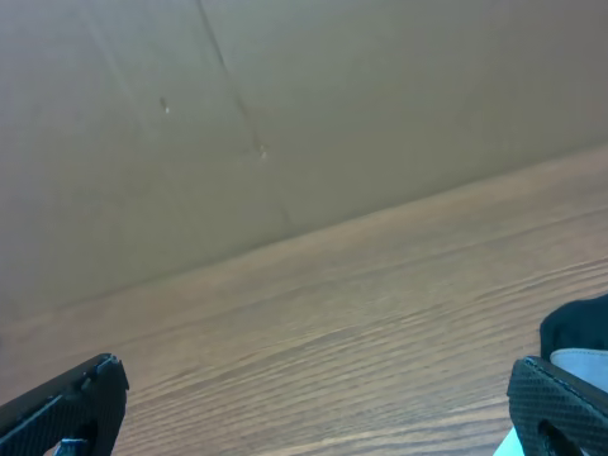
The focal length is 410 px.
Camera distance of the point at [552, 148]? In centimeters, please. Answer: ~58.9 cm
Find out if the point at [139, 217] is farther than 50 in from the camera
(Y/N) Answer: N
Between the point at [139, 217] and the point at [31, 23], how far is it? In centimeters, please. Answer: ~28.8 cm
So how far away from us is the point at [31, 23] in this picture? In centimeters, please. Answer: ~53.2 cm
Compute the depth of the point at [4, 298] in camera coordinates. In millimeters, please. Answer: ~720 mm
